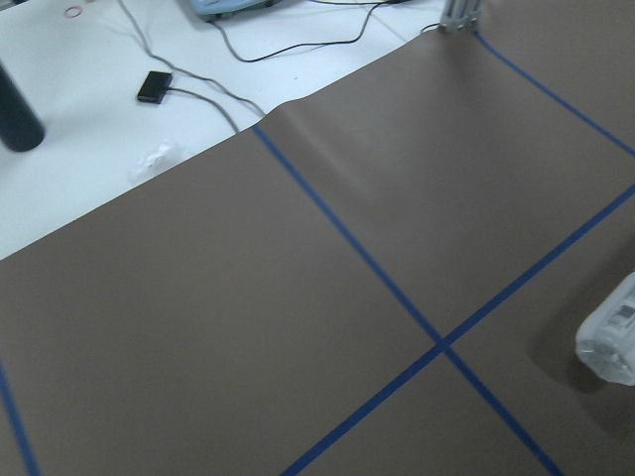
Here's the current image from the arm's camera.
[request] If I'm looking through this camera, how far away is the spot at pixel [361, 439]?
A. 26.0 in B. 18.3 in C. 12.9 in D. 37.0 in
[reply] B
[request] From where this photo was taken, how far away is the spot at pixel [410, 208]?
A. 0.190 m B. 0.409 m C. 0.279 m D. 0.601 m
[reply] D
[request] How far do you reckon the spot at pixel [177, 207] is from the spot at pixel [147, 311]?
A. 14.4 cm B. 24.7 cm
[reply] A
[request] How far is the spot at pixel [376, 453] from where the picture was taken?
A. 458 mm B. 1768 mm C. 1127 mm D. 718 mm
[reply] A
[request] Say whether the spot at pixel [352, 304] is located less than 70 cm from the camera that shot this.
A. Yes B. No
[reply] A
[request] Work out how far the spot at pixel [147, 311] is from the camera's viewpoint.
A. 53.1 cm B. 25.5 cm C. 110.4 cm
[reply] A
